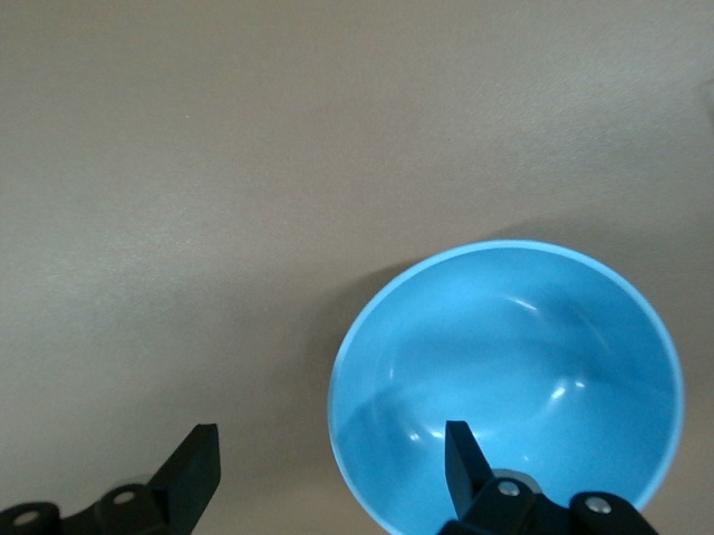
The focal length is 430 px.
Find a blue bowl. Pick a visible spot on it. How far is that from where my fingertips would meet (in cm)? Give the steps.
Where the fingertips would meet: pixel (333, 435), depth ≈ 16.4 cm
Blue bowl: pixel (509, 385), depth ≈ 19.9 cm
Forward = object depth - fingertip depth = 19.9 - 16.4 = 3.5 cm
Right of the fingertips ≈ 7.9 cm
Down from the fingertips ≈ -1.0 cm
Total distance = sqrt(forward^2 + right^2 + down^2) = sqrt(3.5^2 + 7.9^2 + (-1.0)^2) = 8.7 cm
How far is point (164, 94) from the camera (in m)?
0.201
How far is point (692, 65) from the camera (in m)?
0.188
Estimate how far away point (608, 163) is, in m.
0.195
